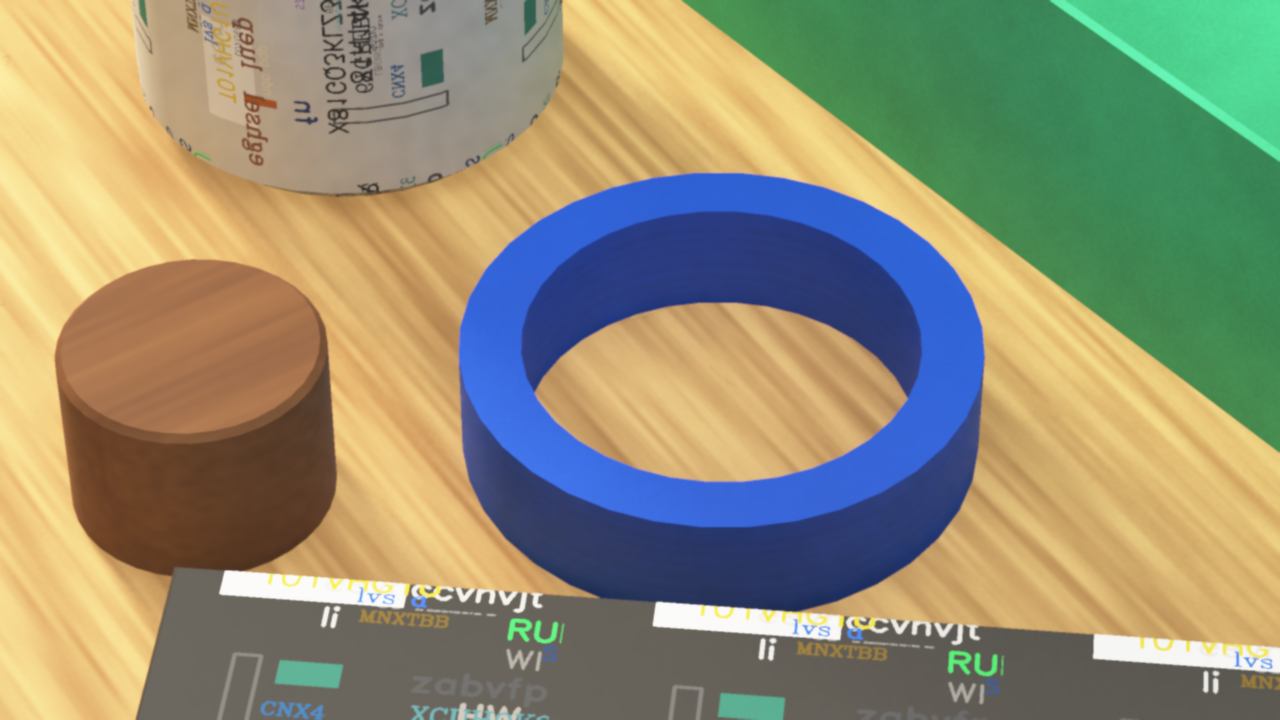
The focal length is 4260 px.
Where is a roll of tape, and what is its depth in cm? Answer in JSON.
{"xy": [705, 524], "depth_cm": 77.1}
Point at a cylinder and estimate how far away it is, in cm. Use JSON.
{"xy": [197, 416], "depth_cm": 77.3}
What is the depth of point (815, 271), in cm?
83.9
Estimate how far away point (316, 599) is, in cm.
73.4
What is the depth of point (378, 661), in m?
0.723
